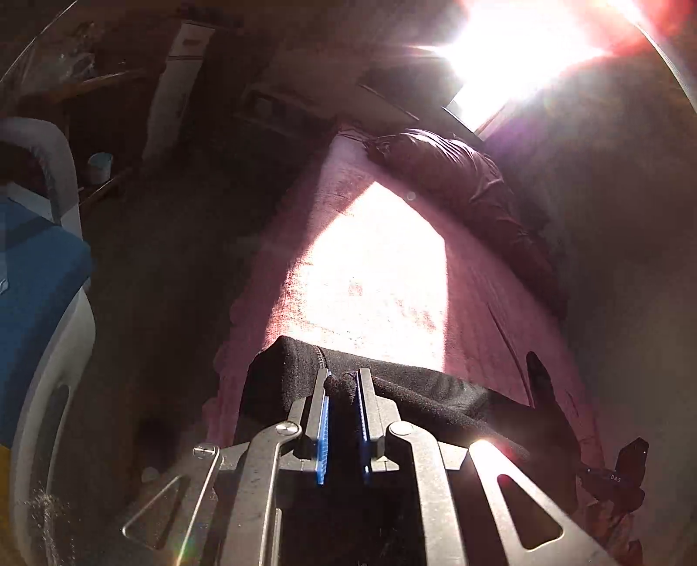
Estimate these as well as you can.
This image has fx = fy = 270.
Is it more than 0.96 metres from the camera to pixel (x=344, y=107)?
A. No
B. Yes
B
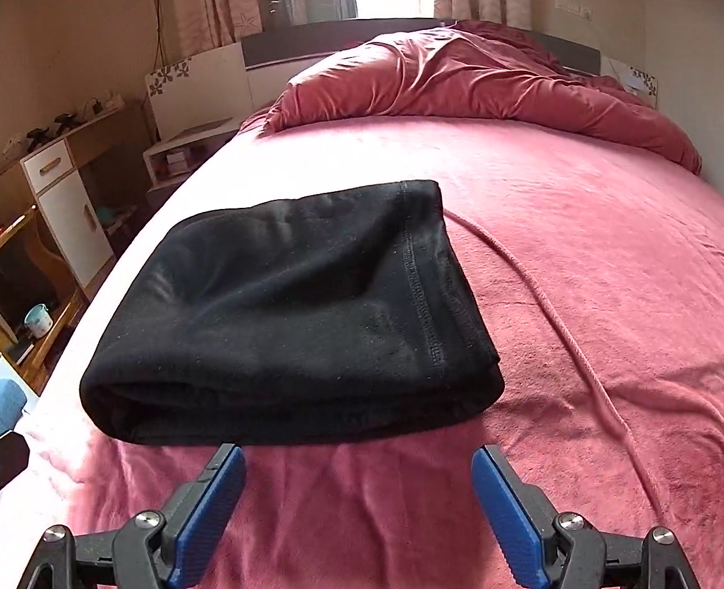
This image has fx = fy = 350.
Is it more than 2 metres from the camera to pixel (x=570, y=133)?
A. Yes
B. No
B
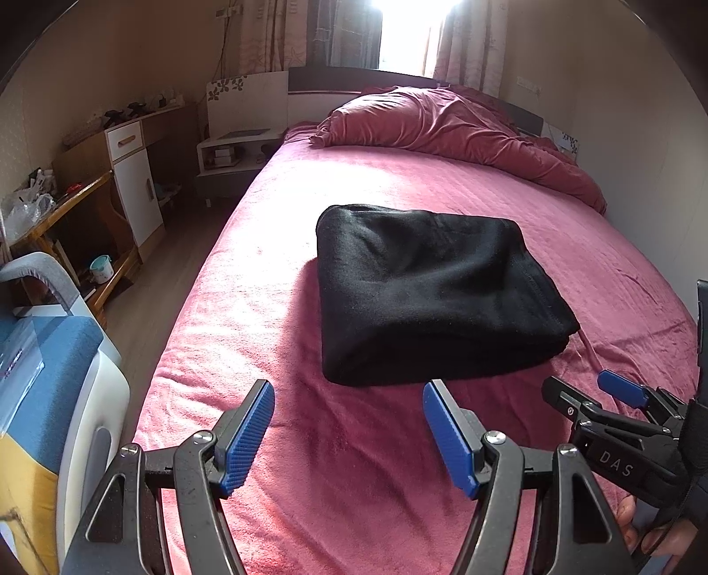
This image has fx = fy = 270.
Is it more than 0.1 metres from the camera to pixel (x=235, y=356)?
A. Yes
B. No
A
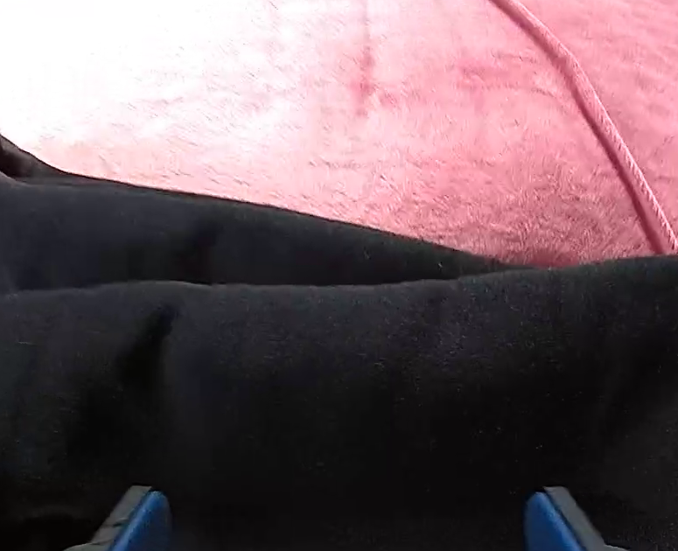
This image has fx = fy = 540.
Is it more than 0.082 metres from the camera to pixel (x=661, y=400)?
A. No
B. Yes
B
